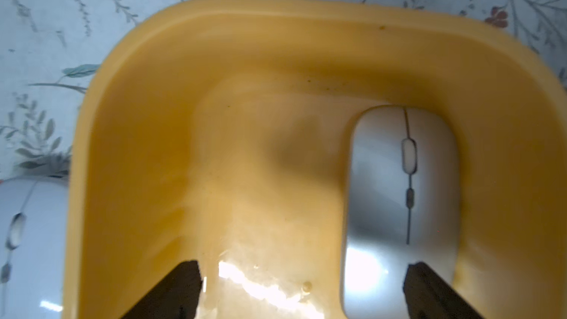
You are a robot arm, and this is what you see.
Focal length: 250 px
the flat silver mouse located at x=399, y=207 lateral displacement	4.3 cm to the right
